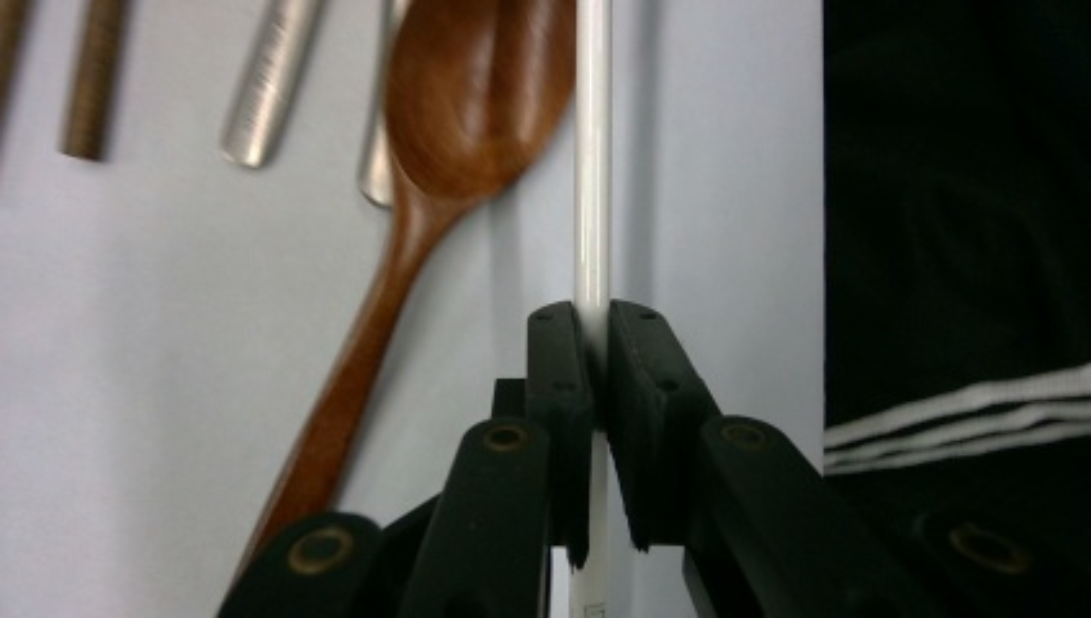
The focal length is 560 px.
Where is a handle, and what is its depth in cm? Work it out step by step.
Position in the image: (263, 99)
Endpoints: (247, 72), (293, 87)
Apparent size = √((293 − 247)² + (87 − 72)²) = 48 px
Physical size ≈ 1.3 cm
Depth = focal length × physical size ÷ apparent size = 560 × 1.3 ÷ 48 = 15.2 cm
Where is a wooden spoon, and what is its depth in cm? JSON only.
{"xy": [482, 57], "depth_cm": 12.3}
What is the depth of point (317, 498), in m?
0.139
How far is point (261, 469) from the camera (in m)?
0.145
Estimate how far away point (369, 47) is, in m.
0.141
